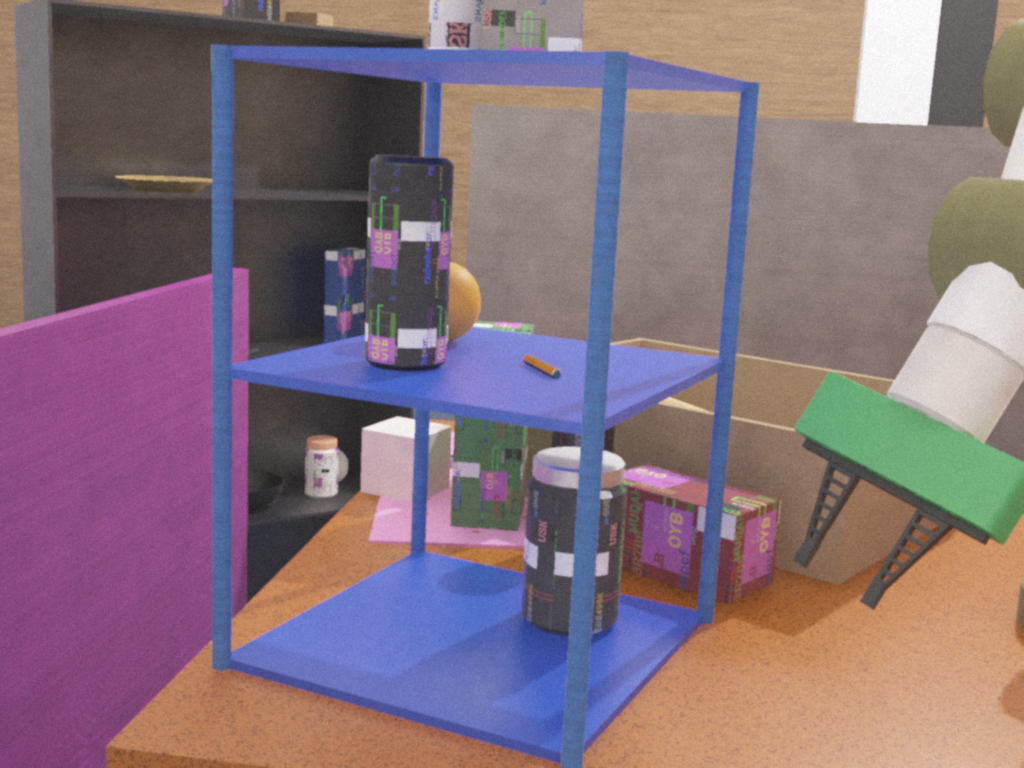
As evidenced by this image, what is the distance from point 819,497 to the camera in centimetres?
75.9

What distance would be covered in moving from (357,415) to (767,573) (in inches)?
60.32

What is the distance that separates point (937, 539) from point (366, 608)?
40.5 cm

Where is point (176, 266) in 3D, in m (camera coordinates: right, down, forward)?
(-0.595, -0.208, 2.162)

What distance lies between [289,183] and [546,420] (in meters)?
1.687

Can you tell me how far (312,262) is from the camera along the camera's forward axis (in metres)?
2.308

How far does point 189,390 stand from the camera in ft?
4.518

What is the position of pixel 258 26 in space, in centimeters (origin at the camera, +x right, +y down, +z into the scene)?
(-42.1, -59.4, 202.6)

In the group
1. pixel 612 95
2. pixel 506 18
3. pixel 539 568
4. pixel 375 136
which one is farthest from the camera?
pixel 375 136

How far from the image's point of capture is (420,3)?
14.363 feet

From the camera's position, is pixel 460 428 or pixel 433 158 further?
pixel 460 428

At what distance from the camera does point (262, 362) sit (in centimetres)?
78.2

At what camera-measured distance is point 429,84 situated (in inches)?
37.13

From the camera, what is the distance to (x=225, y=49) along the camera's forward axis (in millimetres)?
718

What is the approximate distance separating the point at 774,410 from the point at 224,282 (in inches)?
30.04

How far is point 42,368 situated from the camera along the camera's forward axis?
105.8 centimetres

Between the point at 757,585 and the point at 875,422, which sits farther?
the point at 757,585
